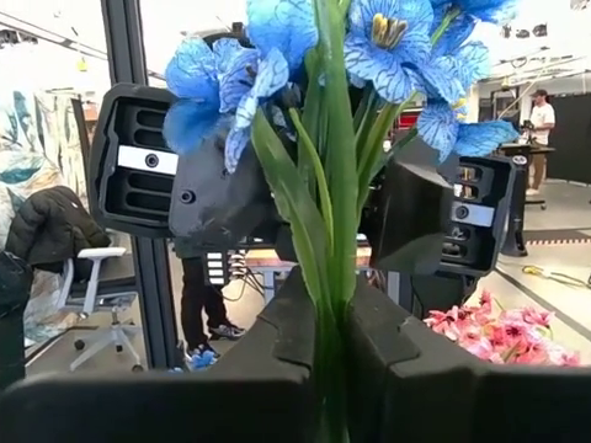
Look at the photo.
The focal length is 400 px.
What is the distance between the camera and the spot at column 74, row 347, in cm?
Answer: Approx. 253.0 cm.
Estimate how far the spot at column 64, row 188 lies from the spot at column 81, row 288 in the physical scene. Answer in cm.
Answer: Approx. 59.3 cm.
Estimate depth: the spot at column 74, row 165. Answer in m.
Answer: Approx. 2.909 m.
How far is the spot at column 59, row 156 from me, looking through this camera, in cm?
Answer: Approx. 273.2 cm.
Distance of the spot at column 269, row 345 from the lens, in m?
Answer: Approx. 0.064 m.
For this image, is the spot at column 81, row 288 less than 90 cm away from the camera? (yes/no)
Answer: No.
